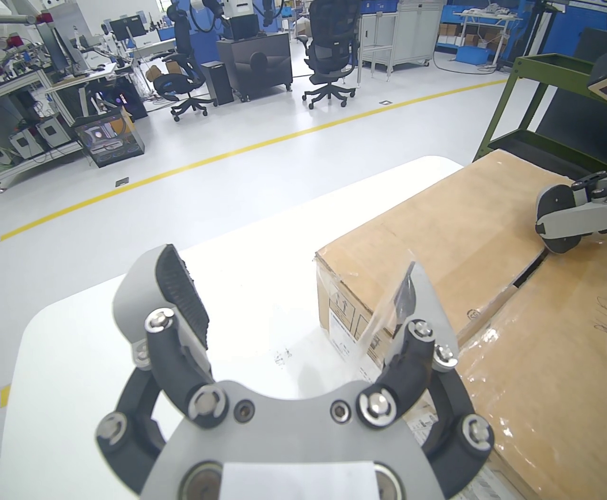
depth of the spot at pixel [487, 88]: 2.88m
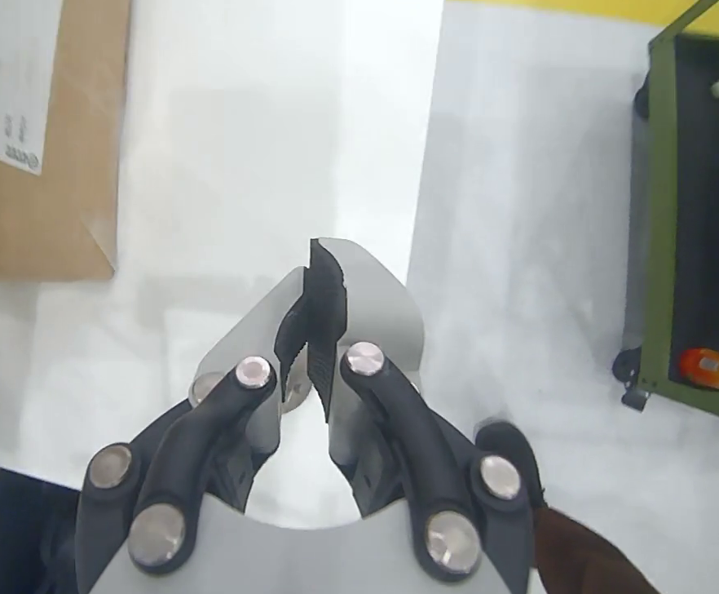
depth of the spot at pixel [254, 432]: 0.08m
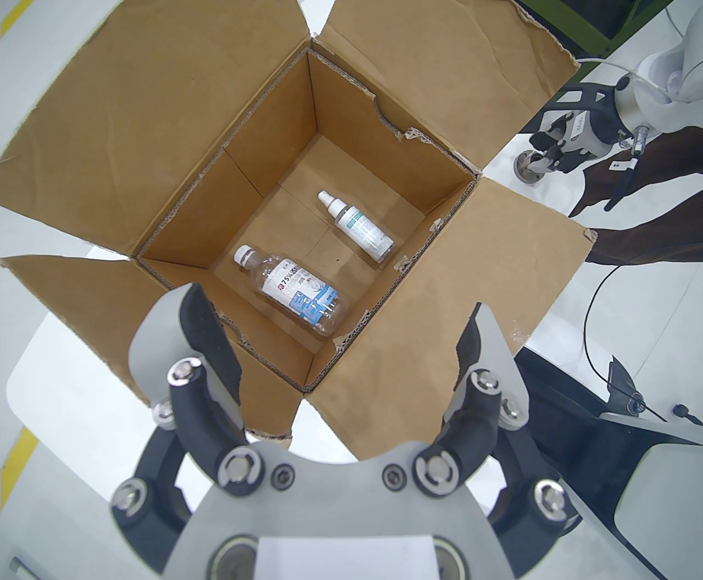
depth of the spot at pixel [485, 180]: 0.27m
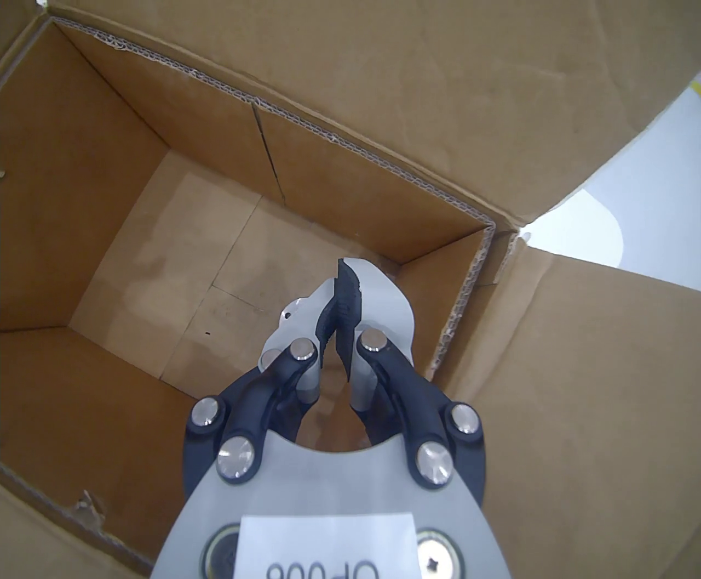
depth of the spot at pixel [574, 189]: 0.11m
